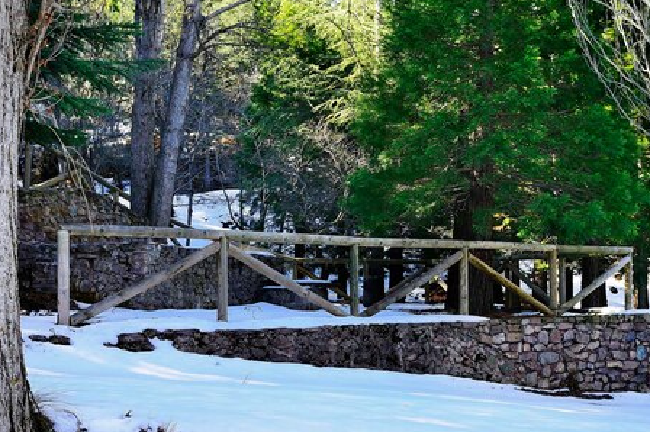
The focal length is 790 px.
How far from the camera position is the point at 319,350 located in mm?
9103

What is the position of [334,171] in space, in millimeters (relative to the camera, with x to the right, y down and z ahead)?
(221, -1051, 18795)

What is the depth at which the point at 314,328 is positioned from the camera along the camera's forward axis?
9.07 meters

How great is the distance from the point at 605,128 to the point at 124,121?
1758 cm

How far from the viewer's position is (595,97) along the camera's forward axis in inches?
532

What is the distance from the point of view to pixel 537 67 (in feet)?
40.0

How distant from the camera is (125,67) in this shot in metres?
11.4

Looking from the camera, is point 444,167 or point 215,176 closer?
point 444,167

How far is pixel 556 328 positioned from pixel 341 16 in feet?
30.9

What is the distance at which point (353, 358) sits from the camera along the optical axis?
9361 millimetres

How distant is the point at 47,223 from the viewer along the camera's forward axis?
13.2 meters

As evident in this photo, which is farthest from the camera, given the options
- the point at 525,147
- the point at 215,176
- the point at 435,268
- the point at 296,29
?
the point at 215,176

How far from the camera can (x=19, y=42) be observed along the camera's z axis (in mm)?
4087

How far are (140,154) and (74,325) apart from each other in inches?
310

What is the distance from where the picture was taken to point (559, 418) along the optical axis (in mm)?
6423

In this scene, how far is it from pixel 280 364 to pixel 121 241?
6.19 meters

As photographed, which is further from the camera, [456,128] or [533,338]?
[456,128]

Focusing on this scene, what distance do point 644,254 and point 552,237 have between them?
6.27 feet

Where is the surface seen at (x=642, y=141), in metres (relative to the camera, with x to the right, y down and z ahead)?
(5.74, -1.35, 14.52)

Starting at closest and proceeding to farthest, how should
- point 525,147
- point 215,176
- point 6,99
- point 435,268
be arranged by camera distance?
point 6,99, point 435,268, point 525,147, point 215,176

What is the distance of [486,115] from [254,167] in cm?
1012

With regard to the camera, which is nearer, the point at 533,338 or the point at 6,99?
the point at 6,99

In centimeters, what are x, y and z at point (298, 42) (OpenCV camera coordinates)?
(-67, -427, 1954)
